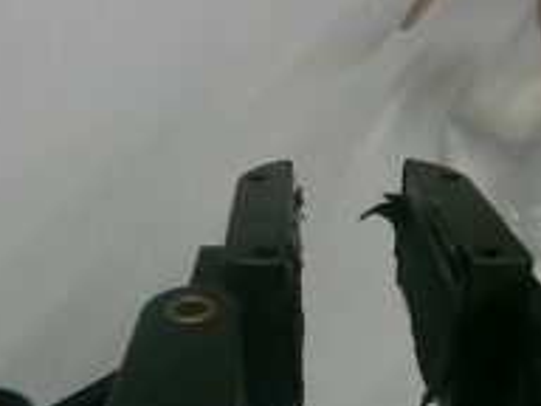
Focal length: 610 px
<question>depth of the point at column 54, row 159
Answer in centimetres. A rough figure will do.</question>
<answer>21 centimetres.</answer>
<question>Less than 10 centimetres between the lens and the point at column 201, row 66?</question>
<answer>No.</answer>
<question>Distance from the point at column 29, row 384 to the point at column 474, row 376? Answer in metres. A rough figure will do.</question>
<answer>0.15 metres.</answer>
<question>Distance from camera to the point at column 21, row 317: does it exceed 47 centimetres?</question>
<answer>No.</answer>
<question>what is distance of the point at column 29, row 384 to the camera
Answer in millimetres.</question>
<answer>183 millimetres.</answer>
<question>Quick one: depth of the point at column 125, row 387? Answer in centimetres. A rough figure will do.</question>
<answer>6 centimetres.</answer>
